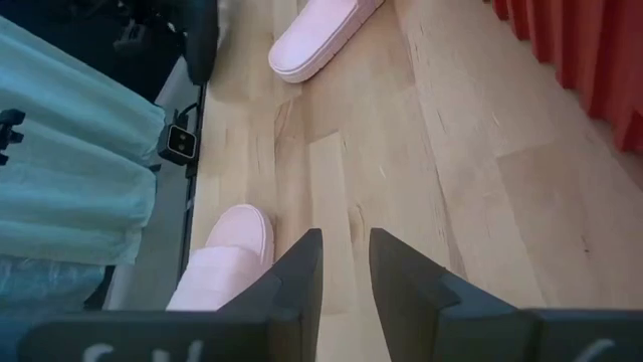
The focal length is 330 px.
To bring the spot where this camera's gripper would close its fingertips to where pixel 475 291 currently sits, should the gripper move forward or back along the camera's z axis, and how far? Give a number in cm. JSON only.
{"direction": "back", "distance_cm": 4.5}

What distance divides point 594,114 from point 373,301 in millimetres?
221

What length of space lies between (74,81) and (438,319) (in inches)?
98.50

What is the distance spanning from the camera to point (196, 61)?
52.4 centimetres

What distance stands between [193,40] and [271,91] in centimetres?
17.2

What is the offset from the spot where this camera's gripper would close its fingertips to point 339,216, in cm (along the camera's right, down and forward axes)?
(1.1, 1.5, 22.0)

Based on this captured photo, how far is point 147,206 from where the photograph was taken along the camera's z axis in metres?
2.090

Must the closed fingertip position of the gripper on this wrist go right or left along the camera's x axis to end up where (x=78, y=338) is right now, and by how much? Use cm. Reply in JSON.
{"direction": "left", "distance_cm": 3.7}

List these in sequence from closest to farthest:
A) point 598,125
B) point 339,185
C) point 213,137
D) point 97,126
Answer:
point 598,125 → point 339,185 → point 213,137 → point 97,126

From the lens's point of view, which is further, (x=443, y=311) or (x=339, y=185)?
(x=339, y=185)

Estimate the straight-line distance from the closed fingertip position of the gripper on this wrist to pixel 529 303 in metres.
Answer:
0.189

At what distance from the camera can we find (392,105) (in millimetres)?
339

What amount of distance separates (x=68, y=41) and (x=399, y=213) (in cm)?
253.6

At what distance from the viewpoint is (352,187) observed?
33.3 centimetres

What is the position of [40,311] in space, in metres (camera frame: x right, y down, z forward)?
(-1.421, 0.655, 1.652)

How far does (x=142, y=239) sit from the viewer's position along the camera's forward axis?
203.9 cm

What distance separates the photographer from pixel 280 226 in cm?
36.7

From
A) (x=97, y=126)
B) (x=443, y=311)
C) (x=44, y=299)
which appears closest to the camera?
(x=443, y=311)

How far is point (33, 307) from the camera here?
162.8 cm

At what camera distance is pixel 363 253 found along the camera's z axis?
302 mm

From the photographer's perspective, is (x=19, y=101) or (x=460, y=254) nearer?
(x=460, y=254)

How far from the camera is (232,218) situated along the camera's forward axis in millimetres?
371

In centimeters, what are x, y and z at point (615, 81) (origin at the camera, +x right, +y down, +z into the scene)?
(18.2, -6.2, 19.7)

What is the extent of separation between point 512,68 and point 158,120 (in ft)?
8.379

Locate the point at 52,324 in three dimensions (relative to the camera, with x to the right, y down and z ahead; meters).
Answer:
(-0.029, 0.015, 0.035)

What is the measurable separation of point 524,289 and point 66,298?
2.207 metres

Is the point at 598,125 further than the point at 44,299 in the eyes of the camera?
No
